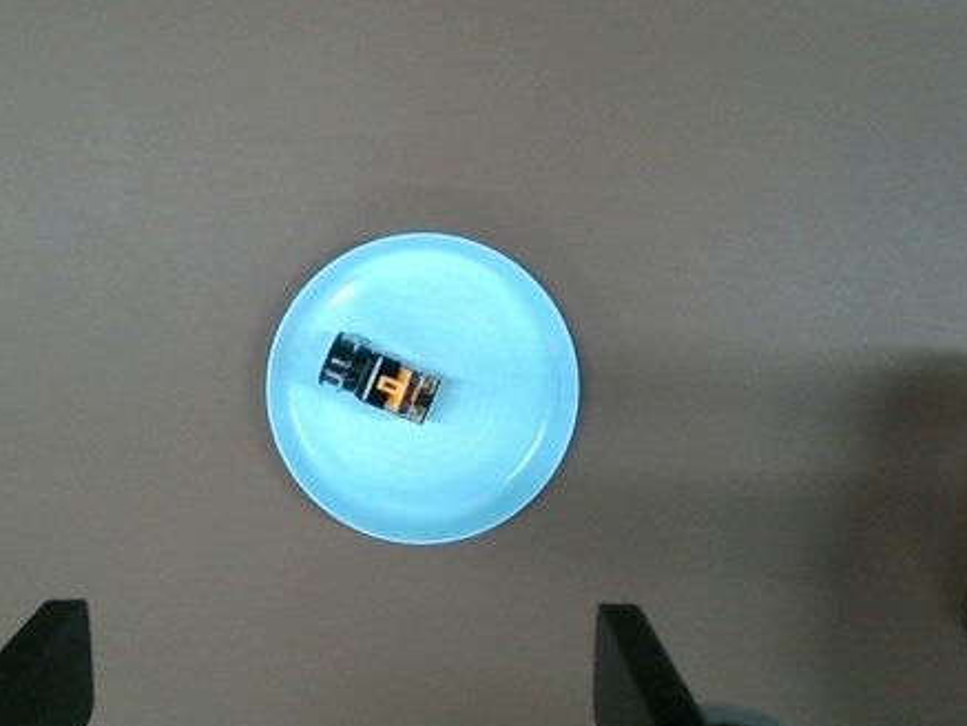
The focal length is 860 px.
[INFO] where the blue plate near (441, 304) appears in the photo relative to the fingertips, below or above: above
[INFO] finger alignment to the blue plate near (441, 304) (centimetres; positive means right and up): (+3.7, +4.4)
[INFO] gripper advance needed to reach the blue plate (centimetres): 36.5
